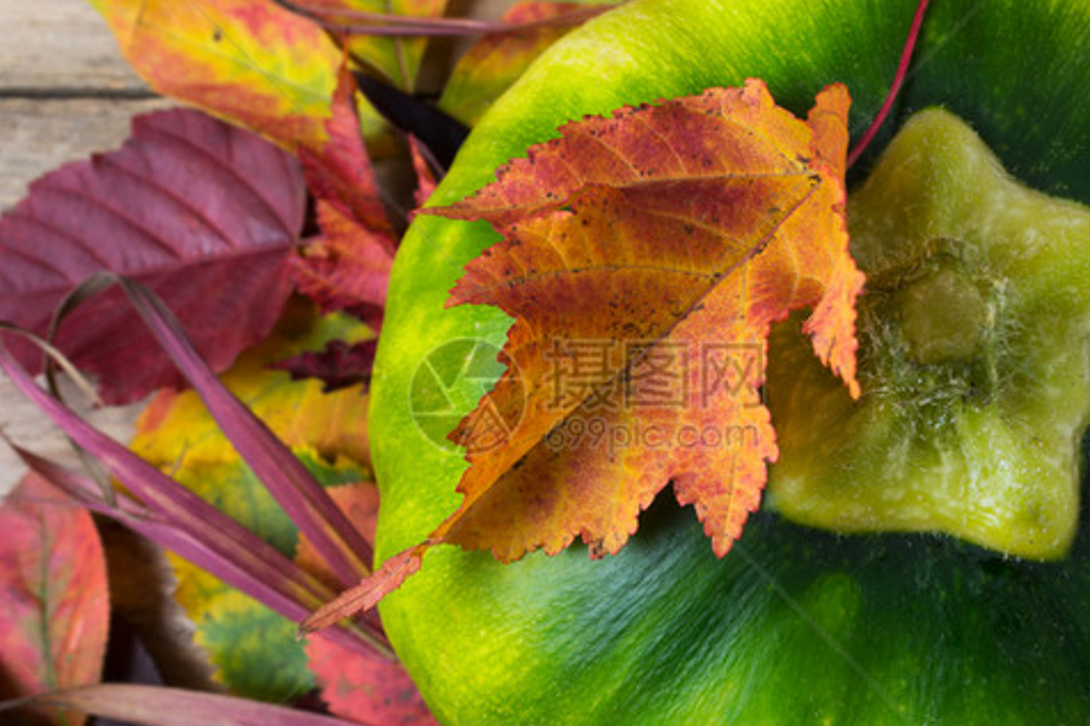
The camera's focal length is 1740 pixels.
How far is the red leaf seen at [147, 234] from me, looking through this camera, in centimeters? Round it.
Its depth is about 41cm.
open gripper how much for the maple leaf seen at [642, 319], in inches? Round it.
3in wide.
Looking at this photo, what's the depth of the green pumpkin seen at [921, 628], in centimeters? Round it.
I'd say 29cm.
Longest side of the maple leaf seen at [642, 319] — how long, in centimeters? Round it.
12cm.
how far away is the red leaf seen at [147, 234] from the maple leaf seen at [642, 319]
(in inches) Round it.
Straight line: 7in.
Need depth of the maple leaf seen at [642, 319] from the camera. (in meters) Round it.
About 0.28m from the camera.
